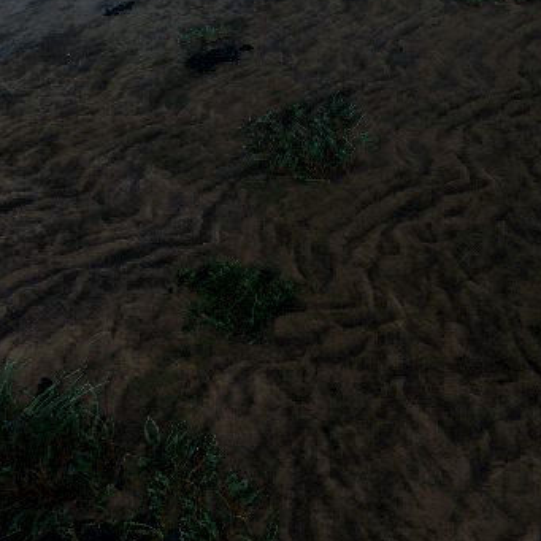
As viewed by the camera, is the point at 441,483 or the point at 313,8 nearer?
the point at 441,483

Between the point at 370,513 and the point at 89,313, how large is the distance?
183 cm

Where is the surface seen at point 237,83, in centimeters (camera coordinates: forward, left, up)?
(549, 36, 209)

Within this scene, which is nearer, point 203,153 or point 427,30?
point 203,153

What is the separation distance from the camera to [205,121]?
194 inches

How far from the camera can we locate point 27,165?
4863mm

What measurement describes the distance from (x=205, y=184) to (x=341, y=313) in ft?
6.17

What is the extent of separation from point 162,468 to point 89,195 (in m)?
2.74

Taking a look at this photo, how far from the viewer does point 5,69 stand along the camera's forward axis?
739 centimetres

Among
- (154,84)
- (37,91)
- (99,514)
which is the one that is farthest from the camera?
(37,91)

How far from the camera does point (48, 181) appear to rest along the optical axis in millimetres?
4558

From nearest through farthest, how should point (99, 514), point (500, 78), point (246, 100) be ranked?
point (99, 514) < point (500, 78) < point (246, 100)

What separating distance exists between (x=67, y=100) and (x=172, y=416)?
498 cm

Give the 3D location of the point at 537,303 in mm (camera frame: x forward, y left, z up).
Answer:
(2668, -1454, -176)

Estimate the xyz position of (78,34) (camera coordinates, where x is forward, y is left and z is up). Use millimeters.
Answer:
(8066, 3036, 3799)

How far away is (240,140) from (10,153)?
2302 mm

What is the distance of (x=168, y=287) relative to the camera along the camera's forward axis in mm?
3087

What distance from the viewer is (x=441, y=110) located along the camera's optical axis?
13.9ft

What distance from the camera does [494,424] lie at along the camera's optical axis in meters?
2.19

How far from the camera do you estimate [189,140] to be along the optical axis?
4753 millimetres

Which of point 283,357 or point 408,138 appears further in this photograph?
point 408,138

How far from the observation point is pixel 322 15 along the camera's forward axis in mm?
6372

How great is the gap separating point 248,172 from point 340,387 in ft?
7.60
